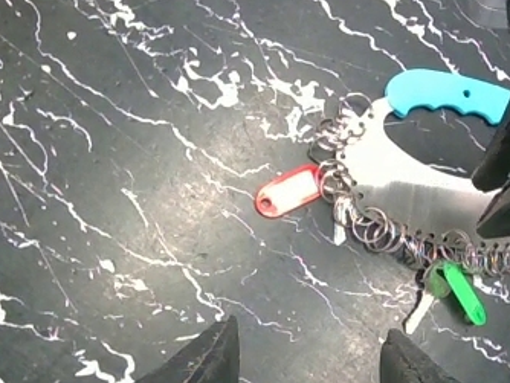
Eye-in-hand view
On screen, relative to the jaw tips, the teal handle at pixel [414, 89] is higher.
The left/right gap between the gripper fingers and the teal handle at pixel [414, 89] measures 7.2 cm to the right.
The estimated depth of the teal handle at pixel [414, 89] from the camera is 41.2 cm.
